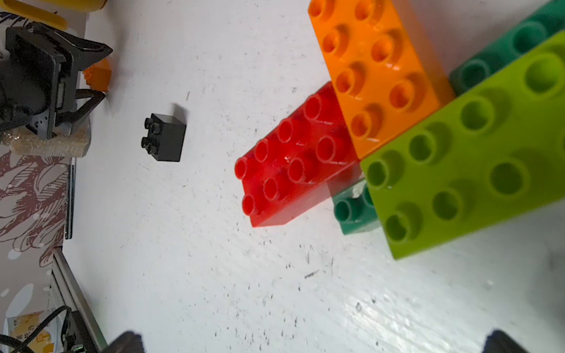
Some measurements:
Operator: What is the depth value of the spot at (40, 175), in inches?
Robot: I'd estimate 26.6 inches.
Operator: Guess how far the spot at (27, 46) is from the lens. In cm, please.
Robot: About 37.0 centimetres.
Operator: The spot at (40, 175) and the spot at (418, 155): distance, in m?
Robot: Around 0.753 metres.
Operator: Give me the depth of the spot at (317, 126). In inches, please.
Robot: 5.1 inches or so.
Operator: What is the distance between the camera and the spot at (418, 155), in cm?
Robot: 9.5 centimetres.
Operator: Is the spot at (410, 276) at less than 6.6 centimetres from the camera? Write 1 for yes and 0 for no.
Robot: 0
